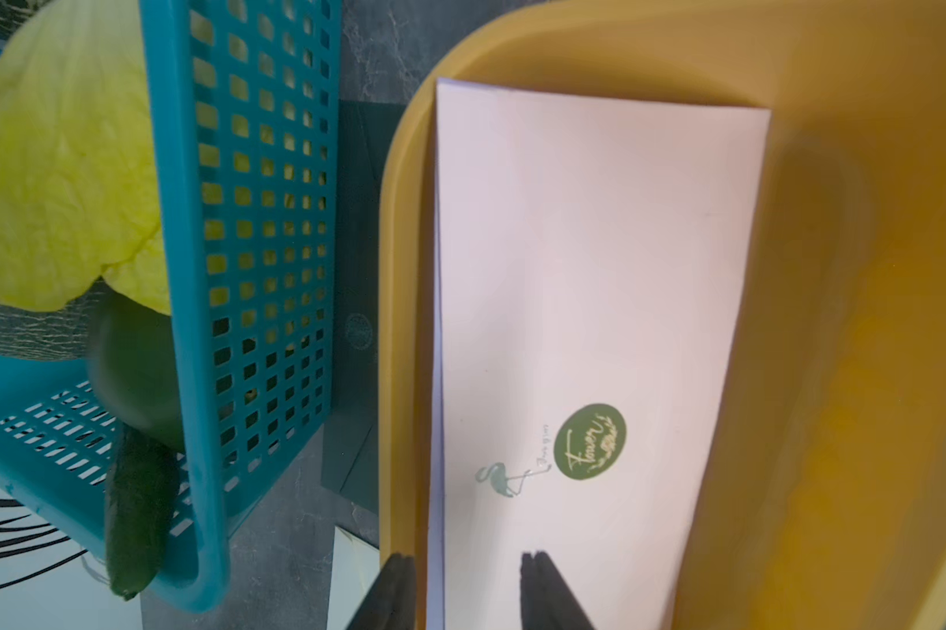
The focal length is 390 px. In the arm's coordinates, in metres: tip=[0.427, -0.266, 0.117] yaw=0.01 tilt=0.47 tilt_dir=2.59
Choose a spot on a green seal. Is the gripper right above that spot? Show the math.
Green seal: at (591, 436)
Spot straight below the gripper: (519, 468)
Gap right in the picture ≈ 0.023 m
Gap up in the picture ≈ 0.008 m
Picture right, in the arm's axes = (cos(yaw), sin(yaw)) = (cos(0.01), sin(0.01)) = (1.000, 0.010)
Picture up, in the arm's axes = (-sin(yaw), cos(yaw)) = (-0.010, 1.000)
Move = gap right * picture right + gap up * picture up = 0.023 * (1.000, 0.010) + 0.008 * (-0.010, 1.000) = (0.023, 0.008) m
New position = tip + move = (0.427, -0.266) + (0.023, 0.008) = (0.450, -0.258) m
Length of the move = sqrt(0.023^2 + 0.008^2) = 0.024 m
Lined up (within 0.02 m)? 0.024 >= 0.02, so no
